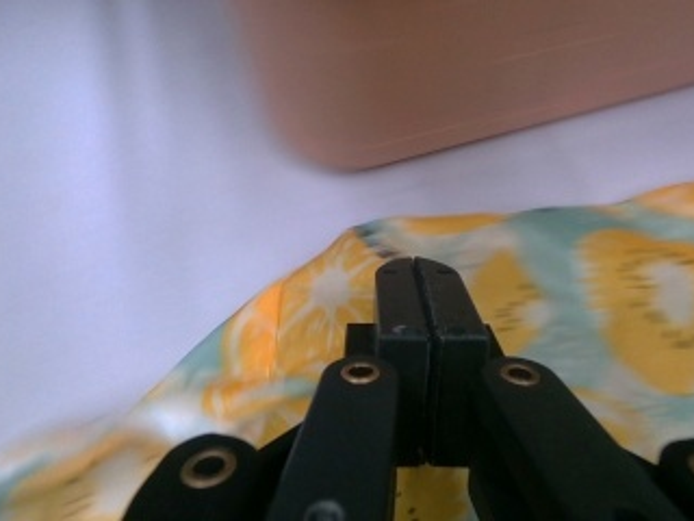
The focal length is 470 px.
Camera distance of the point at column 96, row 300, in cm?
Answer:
13.7 centimeters
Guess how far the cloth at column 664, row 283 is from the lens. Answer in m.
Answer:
0.104 meters
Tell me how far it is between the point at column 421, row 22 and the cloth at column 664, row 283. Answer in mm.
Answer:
79 millimeters
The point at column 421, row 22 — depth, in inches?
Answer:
3.9 inches
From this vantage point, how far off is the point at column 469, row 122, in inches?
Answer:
5.7 inches
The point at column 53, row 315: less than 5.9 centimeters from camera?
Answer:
no
